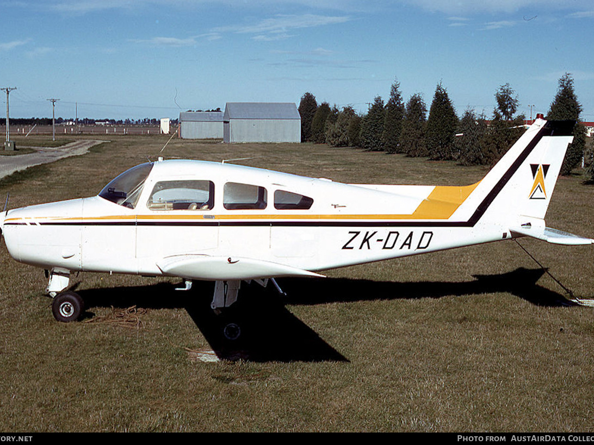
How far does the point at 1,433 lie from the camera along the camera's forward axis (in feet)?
18.1

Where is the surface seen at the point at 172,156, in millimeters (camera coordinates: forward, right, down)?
(44807, -10182, -5393)

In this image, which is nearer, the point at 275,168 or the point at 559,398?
the point at 559,398

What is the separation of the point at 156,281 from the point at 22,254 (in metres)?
3.46

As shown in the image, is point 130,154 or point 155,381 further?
point 130,154

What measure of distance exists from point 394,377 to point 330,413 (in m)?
1.27

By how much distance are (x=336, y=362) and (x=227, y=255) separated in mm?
2211

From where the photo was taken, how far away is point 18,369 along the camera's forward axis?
274 inches

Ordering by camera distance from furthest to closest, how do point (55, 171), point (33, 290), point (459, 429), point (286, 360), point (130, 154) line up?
point (130, 154) → point (55, 171) → point (33, 290) → point (286, 360) → point (459, 429)

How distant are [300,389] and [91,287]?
18.9 feet

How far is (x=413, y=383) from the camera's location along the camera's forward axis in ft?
22.6

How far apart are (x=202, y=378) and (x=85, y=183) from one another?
23.2m

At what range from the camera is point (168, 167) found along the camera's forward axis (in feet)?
26.9

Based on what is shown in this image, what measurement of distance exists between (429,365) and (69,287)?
7013mm

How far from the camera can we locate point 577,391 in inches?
266

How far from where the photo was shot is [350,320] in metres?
9.16

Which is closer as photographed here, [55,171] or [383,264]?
[383,264]

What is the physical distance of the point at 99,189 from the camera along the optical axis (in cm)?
2504

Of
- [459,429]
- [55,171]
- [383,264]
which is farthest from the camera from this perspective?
[55,171]

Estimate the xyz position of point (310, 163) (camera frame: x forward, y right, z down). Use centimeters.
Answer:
(4489, 113, -486)

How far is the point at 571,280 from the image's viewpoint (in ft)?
38.5

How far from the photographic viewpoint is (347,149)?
218ft

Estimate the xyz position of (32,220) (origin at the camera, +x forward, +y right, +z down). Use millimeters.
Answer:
(7985, -3865, -32)
